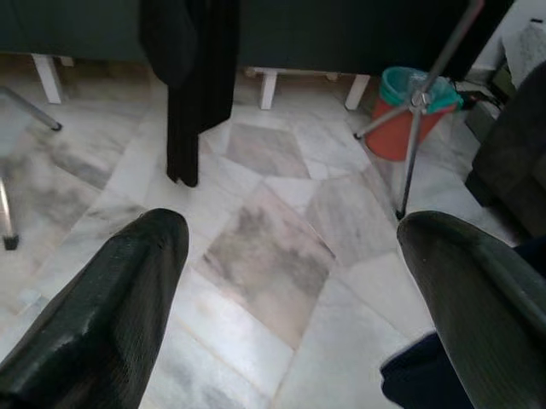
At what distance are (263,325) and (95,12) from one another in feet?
2.948

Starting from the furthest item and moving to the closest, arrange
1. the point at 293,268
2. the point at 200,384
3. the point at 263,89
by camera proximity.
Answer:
the point at 263,89 > the point at 293,268 > the point at 200,384

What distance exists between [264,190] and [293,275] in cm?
29.7

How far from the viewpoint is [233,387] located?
0.693 metres

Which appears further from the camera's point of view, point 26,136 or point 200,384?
point 26,136

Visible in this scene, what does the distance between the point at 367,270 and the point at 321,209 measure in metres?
0.230

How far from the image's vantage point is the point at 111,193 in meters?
0.942

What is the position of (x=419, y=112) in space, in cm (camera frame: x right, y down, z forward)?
(40.0, -25.9, 97.8)

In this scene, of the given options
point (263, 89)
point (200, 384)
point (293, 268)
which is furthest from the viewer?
point (263, 89)

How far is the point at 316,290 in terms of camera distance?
2.867ft

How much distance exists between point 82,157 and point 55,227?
0.836 ft

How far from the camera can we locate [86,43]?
3.095 feet

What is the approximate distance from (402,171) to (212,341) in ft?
2.918

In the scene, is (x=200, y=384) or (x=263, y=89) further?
(x=263, y=89)

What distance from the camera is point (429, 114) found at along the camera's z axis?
1.082m

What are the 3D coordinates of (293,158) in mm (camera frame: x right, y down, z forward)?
(53, -152, 1187)

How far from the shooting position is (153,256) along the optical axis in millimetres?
71

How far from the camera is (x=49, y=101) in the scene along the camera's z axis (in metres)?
1.132

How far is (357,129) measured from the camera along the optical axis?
1382 millimetres

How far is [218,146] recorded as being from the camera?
1156 mm

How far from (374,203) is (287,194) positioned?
292 millimetres

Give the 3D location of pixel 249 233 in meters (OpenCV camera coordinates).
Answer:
(-0.079, 0.085, 0.946)
